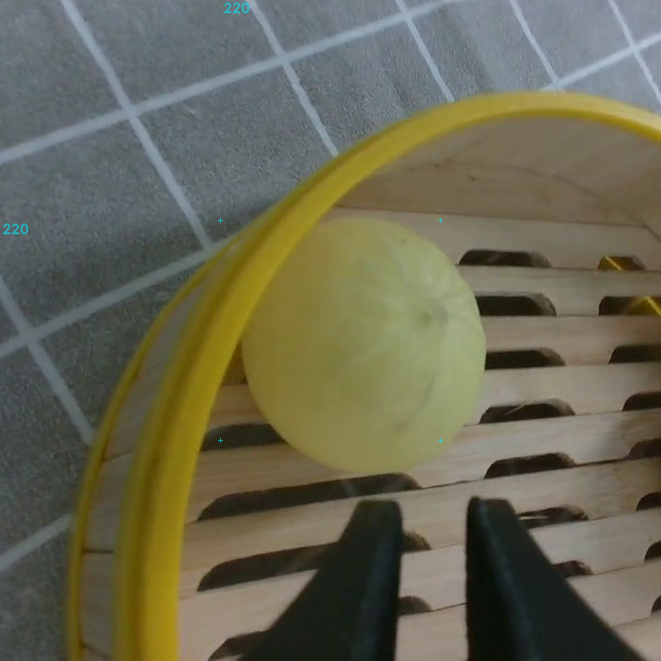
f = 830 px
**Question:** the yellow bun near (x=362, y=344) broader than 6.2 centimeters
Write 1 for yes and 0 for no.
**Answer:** 0

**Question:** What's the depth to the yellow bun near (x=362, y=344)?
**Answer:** 15.1 centimeters

